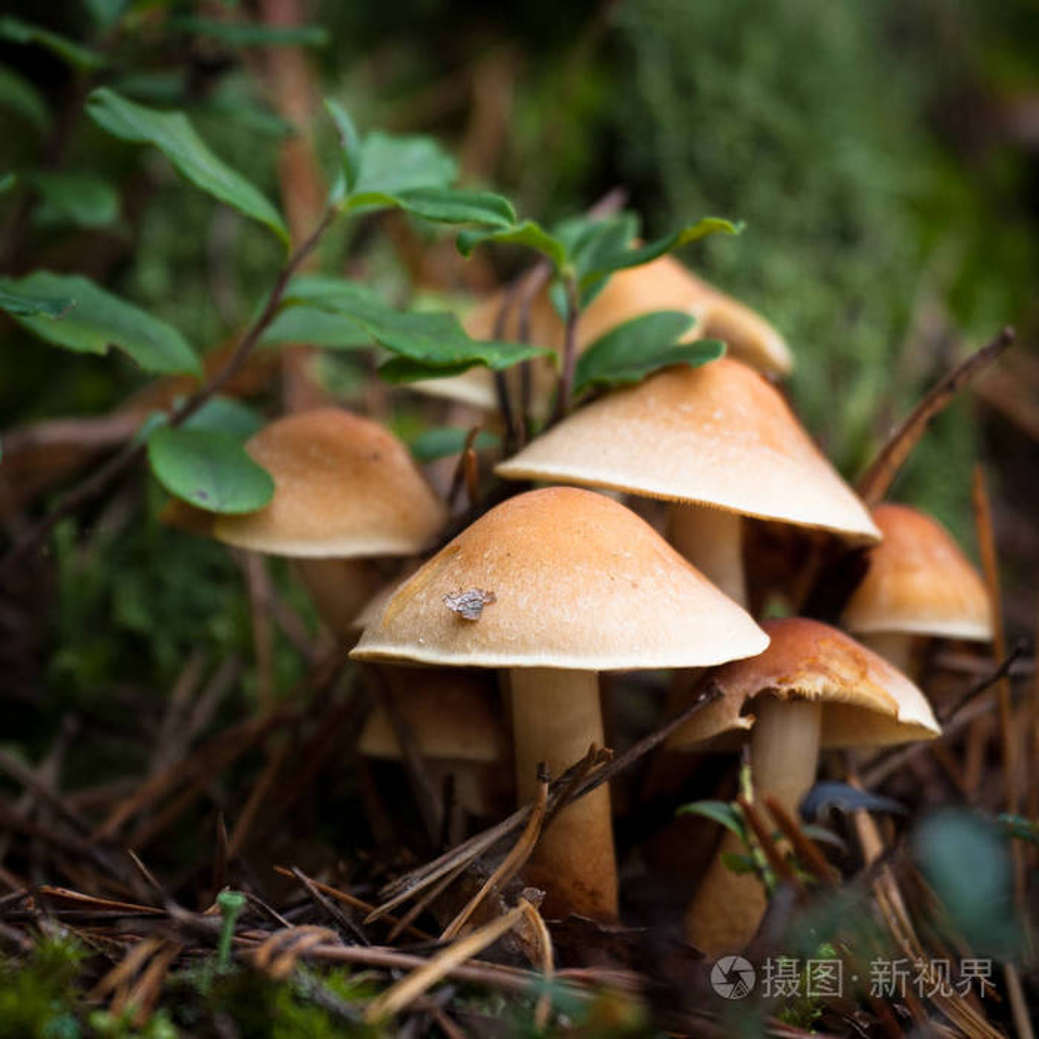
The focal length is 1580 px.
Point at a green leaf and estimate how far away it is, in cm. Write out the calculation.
Position in the image: (183, 153)
Edge pixels: (92, 91), (288, 236)
Size in the image = sqrt((288 - 92)^2 + (236 - 91)^2) = 244 px
True size: about 2.6 cm
Distance = focal length * true size / size in the image = 1580 * 2.6 / 244 = 16.8 cm
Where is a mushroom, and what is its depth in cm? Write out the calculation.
Position in the image: (557, 644)
Edge pixels: (542, 490), (595, 915)
Size in the image = sqrt((595 - 542)^2 + (915 - 490)^2) = 428 px
True size: about 4.3 cm
Distance = focal length * true size / size in the image = 1580 * 4.3 / 428 = 15.9 cm
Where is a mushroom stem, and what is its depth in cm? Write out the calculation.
Position in the image: (781, 779)
Edge pixels: (710, 955), (799, 702)
Size in the image = sqrt((799 - 710)^2 + (955 - 702)^2) = 268 px
True size: about 2.9 cm
Distance = focal length * true size / size in the image = 1580 * 2.9 / 268 = 17.1 cm
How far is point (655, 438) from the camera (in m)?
0.172
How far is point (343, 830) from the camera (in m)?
0.201
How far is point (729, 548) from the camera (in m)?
0.187
